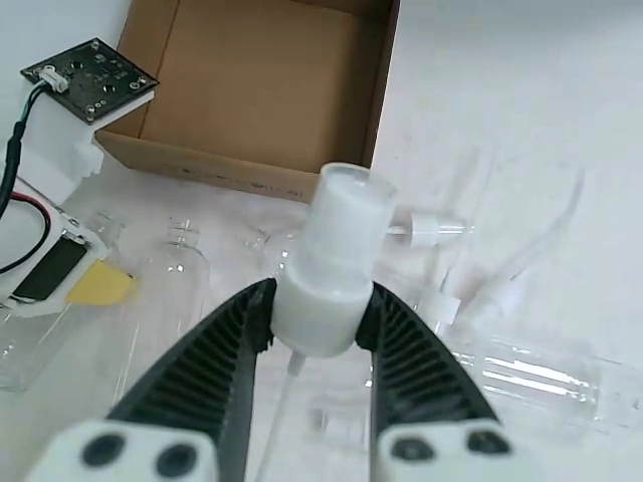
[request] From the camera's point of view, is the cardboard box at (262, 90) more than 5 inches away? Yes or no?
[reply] Yes
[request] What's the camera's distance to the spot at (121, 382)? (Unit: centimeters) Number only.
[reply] 27.1
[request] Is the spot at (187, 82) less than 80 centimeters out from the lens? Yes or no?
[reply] Yes
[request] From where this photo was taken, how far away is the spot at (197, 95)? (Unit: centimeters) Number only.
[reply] 31.4
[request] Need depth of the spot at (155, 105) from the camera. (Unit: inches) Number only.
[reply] 12.2
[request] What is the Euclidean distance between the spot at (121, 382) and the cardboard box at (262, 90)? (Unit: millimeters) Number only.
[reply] 211
